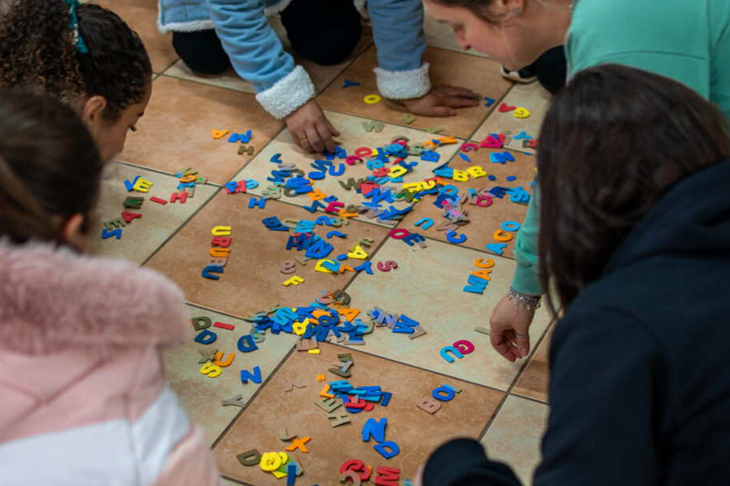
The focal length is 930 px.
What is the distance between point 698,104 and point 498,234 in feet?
4.05

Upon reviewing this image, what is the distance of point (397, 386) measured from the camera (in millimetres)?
1823

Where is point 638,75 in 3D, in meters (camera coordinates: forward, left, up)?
(1.00, -0.29, 0.18)

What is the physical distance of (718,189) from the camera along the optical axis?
0.89 metres

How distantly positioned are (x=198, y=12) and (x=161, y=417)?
2049 millimetres

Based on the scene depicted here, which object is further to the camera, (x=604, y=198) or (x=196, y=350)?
(x=196, y=350)

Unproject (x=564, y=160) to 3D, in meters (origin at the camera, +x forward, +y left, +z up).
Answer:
(0.97, -0.21, 0.09)

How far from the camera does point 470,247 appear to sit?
219 cm

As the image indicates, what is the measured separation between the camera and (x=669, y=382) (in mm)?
860

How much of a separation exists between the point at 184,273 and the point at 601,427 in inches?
55.8

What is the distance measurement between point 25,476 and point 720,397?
0.65 meters

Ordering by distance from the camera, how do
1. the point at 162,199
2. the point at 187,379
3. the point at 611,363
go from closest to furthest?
the point at 611,363 → the point at 187,379 → the point at 162,199

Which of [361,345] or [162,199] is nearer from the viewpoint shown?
[361,345]

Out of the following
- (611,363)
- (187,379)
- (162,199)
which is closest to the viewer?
(611,363)

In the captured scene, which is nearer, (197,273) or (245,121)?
(197,273)

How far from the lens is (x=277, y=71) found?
2554mm

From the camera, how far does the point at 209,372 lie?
1.86 meters

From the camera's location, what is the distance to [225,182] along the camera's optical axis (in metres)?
2.43

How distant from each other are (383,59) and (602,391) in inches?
76.6

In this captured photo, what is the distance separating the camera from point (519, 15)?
157 cm

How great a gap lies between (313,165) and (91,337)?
164 centimetres

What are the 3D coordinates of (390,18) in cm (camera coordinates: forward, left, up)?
(267, -7, 64)

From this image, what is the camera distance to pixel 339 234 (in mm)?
2223
